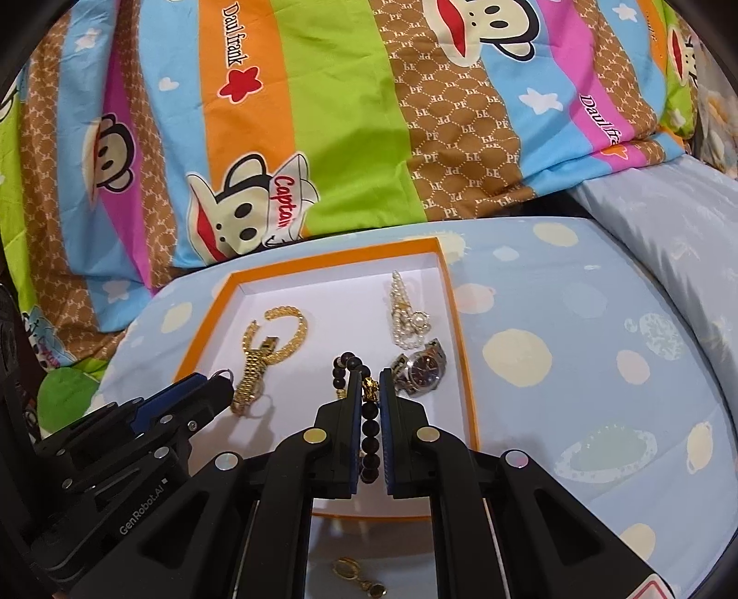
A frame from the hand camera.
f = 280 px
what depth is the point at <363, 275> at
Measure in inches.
It's roughly 10.2 in from the lens.
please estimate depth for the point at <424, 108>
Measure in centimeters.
The camera is 30.7 cm from the point at <424, 108>.
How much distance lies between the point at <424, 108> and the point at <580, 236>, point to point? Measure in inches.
That's roughly 10.0 in.
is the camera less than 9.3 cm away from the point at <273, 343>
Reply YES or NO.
NO.
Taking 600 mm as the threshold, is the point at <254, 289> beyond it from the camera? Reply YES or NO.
NO.
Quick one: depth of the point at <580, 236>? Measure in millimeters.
About 242 mm.
